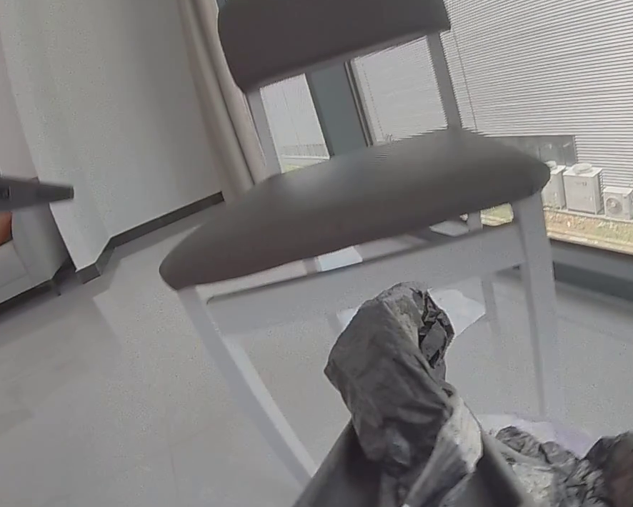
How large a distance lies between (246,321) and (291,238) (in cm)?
11.1

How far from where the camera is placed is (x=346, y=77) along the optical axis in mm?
1169

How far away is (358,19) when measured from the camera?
51.2 cm

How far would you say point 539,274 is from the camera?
284 millimetres

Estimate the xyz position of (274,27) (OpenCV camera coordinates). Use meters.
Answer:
(-0.084, -0.366, 0.552)

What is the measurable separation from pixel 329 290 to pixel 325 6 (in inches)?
18.37

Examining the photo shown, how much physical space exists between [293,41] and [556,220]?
0.677 meters

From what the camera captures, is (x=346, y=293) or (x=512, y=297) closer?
(x=346, y=293)

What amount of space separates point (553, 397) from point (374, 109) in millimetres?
1106

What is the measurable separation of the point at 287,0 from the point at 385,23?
17.3 centimetres

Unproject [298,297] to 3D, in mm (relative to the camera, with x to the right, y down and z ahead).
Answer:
(-16, 39, 337)

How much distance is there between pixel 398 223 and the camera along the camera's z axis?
0.271m

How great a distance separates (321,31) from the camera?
0.535m

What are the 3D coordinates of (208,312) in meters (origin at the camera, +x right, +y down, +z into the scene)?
(-0.104, 0.057, 0.363)

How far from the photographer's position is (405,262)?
0.988 ft

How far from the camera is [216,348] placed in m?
0.384

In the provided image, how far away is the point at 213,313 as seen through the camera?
0.363 meters

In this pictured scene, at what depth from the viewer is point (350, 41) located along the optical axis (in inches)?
20.76

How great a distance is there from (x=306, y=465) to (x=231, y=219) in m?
0.313
